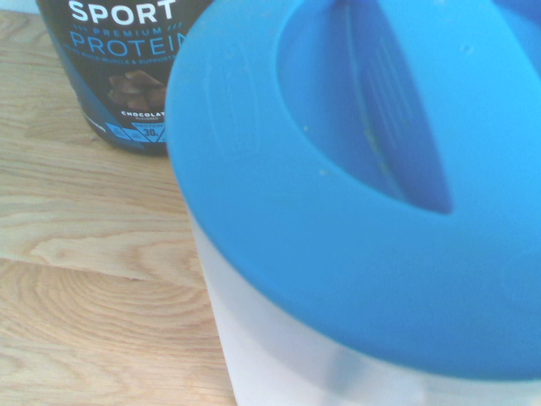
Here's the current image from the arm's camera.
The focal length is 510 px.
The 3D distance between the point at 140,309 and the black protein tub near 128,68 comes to fifteen centimetres.
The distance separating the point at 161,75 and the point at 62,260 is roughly fourteen centimetres.
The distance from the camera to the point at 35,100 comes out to forty-one centimetres.
